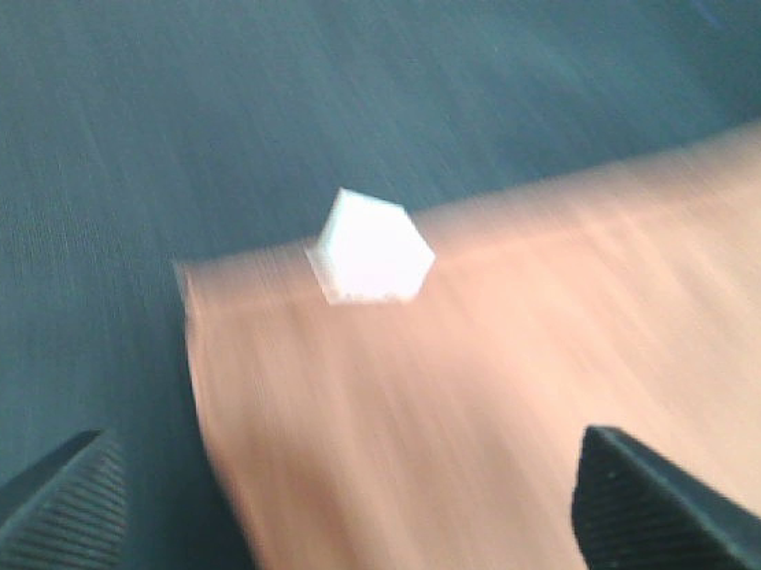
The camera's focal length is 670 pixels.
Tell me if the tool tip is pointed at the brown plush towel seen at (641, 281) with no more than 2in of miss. Nope.
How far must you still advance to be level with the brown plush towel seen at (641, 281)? About 16.8cm.
